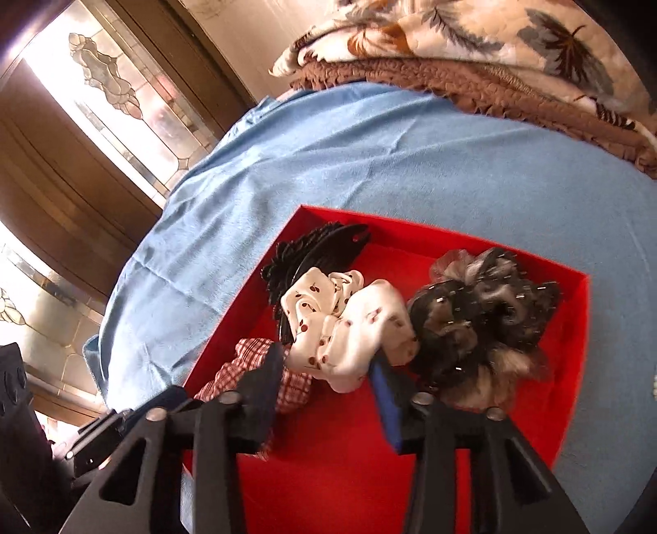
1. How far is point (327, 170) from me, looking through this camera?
Roughly 28.4 centimeters.
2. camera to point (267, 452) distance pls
Approximately 14.6 centimeters.
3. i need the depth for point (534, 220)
Somewhere near 15.5 centimeters.
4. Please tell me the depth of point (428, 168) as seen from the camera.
It's about 22.6 centimeters away.
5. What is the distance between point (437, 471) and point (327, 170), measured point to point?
My estimate is 30.2 centimeters.
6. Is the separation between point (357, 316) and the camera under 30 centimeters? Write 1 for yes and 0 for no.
1
